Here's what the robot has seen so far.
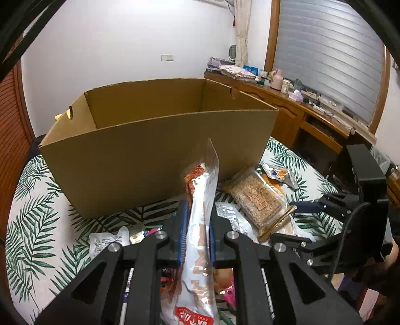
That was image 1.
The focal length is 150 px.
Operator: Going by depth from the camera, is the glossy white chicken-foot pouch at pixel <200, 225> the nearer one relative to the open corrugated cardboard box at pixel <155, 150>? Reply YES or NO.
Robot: YES
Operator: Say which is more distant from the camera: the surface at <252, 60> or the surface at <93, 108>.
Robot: surface at <252, 60>
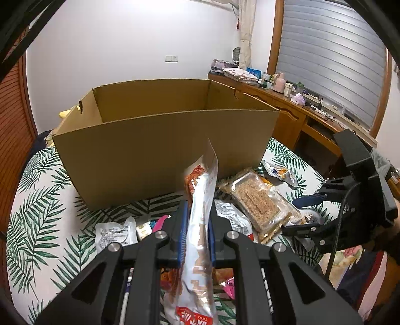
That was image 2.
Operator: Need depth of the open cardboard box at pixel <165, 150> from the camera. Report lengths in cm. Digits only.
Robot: 16
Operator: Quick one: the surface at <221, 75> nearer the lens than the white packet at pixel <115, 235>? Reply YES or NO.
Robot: NO
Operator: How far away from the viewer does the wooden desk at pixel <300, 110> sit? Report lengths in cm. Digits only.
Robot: 105
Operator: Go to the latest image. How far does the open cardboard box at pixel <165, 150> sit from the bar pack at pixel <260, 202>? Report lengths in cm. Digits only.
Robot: 15
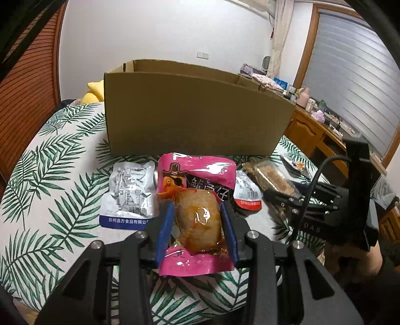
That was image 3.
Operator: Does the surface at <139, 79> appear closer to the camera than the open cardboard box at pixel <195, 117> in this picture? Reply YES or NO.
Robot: YES
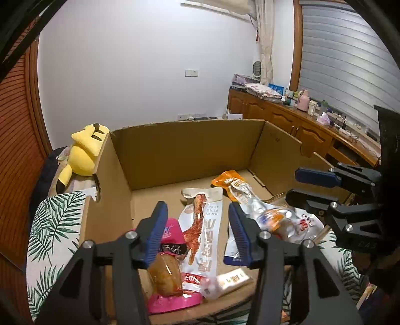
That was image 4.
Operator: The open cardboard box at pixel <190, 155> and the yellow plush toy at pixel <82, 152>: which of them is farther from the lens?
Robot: yellow plush toy
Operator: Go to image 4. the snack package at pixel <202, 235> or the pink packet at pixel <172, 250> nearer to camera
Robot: pink packet
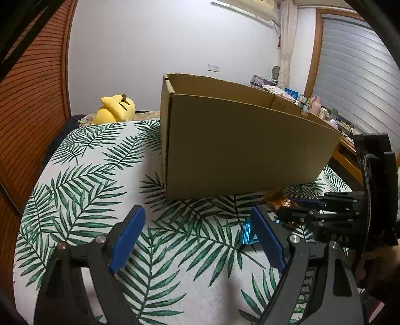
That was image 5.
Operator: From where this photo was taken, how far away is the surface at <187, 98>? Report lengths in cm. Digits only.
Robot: 11
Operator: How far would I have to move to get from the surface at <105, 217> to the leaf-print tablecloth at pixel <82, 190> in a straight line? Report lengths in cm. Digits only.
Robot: 6
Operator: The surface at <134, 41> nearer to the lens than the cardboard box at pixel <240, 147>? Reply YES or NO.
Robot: NO
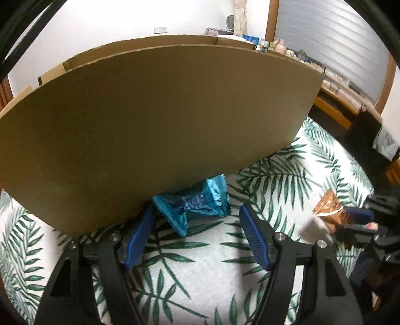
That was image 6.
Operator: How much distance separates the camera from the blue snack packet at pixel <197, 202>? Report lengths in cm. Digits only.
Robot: 12
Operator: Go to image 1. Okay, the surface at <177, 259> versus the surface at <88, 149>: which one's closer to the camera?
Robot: surface at <177, 259>
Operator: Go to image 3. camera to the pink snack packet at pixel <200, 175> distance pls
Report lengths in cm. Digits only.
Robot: 14
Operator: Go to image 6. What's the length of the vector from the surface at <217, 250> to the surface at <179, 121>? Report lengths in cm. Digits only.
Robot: 10
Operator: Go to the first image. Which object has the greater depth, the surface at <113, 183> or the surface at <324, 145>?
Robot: surface at <324, 145>
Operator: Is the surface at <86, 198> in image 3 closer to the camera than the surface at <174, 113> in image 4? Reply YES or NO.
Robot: YES
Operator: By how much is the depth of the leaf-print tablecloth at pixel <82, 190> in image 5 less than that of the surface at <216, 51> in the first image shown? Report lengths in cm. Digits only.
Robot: 168
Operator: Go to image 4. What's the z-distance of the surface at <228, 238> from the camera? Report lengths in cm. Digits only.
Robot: 21
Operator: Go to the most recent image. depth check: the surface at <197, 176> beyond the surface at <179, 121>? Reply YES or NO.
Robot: YES
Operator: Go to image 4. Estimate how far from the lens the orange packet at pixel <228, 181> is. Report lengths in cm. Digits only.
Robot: 29
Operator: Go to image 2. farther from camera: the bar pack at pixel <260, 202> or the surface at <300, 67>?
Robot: surface at <300, 67>
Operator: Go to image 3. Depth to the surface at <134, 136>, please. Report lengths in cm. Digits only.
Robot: 19
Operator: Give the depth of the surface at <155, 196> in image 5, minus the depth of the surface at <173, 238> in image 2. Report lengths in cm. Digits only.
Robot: 10
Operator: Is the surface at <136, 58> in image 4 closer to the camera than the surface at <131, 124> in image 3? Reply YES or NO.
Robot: NO
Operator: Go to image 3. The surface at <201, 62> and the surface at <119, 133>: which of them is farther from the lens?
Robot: surface at <201, 62>
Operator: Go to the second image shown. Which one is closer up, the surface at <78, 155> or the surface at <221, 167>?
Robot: surface at <78, 155>
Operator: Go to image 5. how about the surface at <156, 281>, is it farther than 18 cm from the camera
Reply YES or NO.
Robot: NO
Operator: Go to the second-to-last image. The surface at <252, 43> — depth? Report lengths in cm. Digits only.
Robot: 159
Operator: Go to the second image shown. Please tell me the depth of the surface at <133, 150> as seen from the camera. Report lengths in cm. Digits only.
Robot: 14
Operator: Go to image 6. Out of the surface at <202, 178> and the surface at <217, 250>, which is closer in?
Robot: surface at <217, 250>
